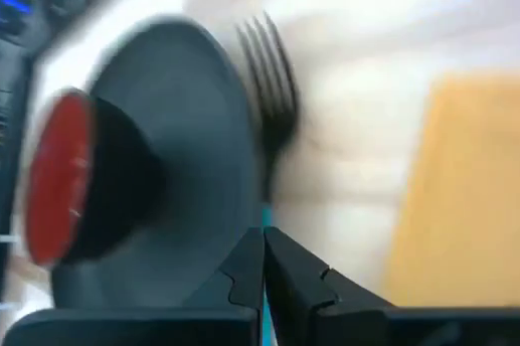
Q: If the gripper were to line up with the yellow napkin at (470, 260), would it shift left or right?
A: The answer is right.
